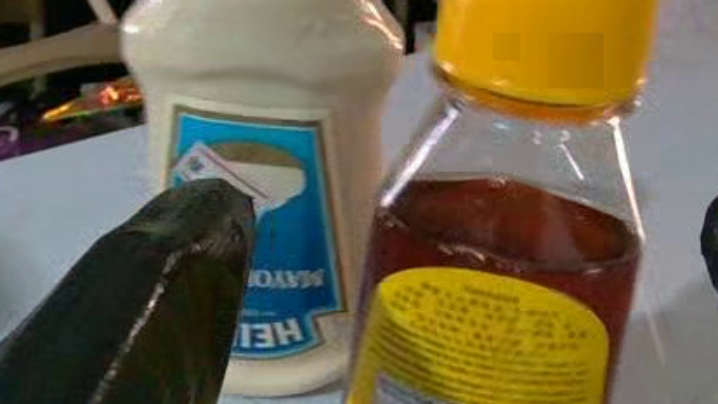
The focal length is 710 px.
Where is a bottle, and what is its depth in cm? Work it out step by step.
Position in the image: (261, 40)
Endpoints: (136, 76), (378, 111)
Span in the image = √((378 - 136)² + (111 - 76)²) = 245 px
Physical span ≈ 5.2 cm
Distance = focal length · physical span / span in the image = 710 · 5.2 / 245 = 15.1 cm
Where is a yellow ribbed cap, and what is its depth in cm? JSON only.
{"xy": [547, 19], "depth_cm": 9.4}
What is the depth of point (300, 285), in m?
0.168
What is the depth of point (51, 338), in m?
0.061
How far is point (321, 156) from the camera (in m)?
0.155
